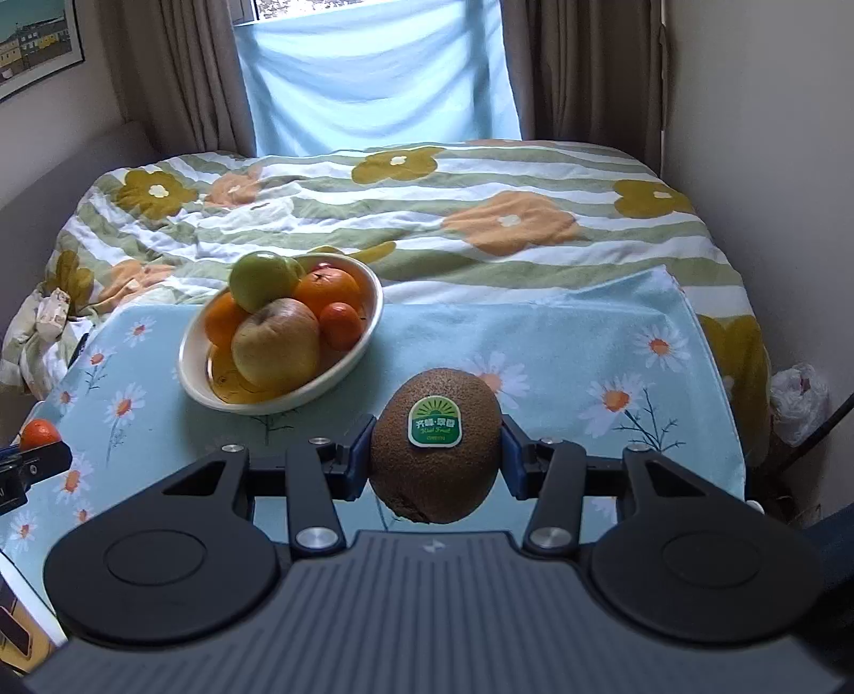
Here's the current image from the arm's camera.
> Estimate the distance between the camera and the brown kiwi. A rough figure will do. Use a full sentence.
The z-distance from the camera to the brown kiwi is 11 centimetres.
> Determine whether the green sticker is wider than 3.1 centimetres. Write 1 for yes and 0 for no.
0
